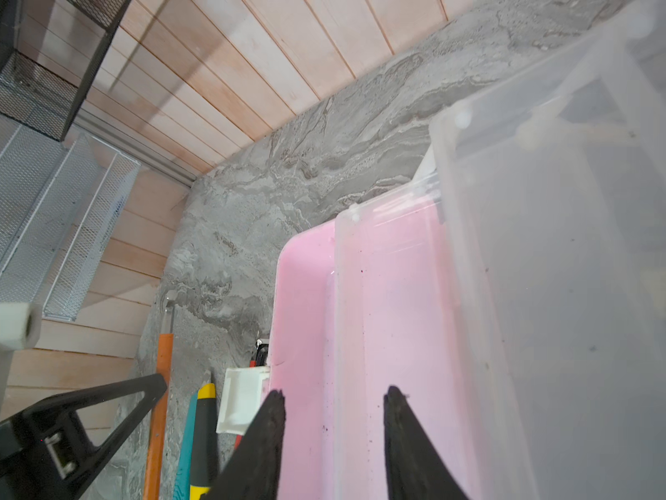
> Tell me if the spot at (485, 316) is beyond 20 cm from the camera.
nope
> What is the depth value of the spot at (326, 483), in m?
0.239 m
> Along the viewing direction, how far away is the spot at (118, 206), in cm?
58.4 cm
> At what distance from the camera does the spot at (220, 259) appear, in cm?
50.3 cm
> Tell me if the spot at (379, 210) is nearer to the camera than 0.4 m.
yep
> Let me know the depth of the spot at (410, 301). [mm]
169 mm
